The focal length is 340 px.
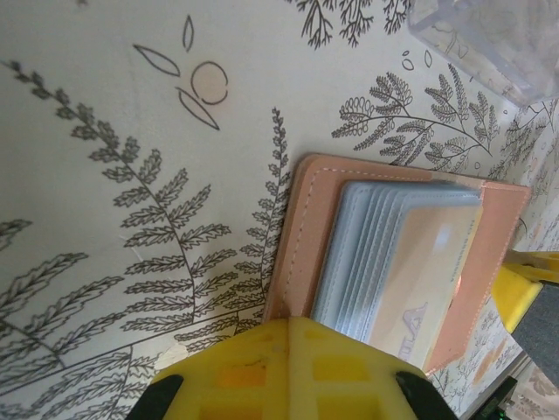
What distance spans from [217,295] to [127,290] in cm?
2.0

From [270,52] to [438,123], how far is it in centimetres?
7.5

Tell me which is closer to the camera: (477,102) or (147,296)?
(147,296)

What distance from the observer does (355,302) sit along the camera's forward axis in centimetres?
9.7

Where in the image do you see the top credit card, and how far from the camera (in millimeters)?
(432,254), 112 millimeters

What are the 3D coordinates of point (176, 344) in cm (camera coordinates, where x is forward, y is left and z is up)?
(7.5, 2.3, -3.0)

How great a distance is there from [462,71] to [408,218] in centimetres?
5.9

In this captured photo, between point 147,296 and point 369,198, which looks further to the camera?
point 369,198

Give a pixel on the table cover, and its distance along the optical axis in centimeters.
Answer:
(132, 220), 6.0 centimeters

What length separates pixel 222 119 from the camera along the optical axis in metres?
0.064

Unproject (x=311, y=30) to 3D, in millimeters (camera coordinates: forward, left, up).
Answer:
(71, -6, 38)

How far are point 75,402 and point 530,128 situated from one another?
0.223 meters

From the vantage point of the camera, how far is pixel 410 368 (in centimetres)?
6.4

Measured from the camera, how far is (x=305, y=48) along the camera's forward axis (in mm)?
71

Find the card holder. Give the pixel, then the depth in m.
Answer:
[301, 237], 0.085 m

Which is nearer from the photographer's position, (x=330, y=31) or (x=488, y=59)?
(x=330, y=31)

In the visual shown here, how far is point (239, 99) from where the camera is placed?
65 mm

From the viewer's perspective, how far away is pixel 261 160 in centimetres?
7.3

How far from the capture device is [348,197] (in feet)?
0.282

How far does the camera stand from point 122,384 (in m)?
0.069
